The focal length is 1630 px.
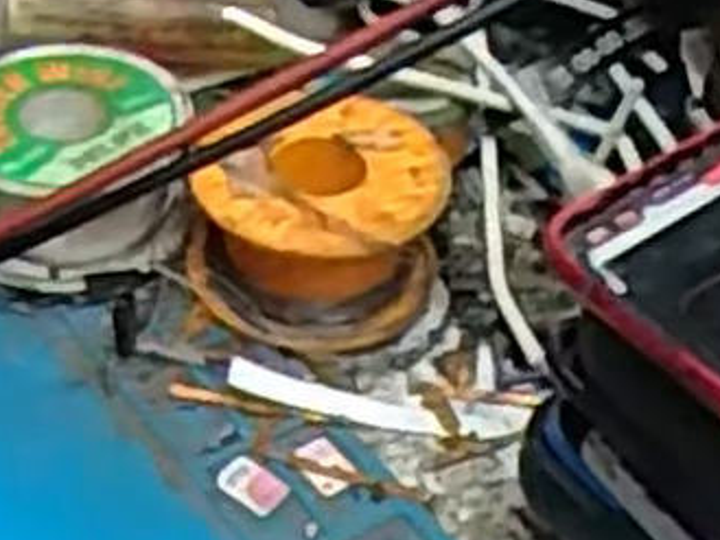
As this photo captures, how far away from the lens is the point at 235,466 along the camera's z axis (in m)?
0.316

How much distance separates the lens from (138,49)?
0.378m

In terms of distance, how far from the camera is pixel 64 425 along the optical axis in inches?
12.66

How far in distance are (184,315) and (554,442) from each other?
8.9 centimetres

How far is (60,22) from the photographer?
0.369m

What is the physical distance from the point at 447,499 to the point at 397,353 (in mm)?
41

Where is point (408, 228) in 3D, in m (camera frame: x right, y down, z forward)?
(0.009, -0.008, 0.331)

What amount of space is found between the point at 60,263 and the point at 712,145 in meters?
0.144

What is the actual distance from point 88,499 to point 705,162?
0.129 m

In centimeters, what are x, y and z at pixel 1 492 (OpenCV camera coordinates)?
(-6.8, 4.3, 30.5)

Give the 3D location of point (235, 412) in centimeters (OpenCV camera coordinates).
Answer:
(-2.5, 2.9, 32.6)

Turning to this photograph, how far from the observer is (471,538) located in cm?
31.1

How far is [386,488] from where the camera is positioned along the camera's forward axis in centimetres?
31.5

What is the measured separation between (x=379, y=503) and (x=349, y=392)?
0.030 m

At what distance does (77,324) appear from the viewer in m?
0.342

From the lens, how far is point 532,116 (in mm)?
376

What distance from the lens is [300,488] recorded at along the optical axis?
1.031 feet
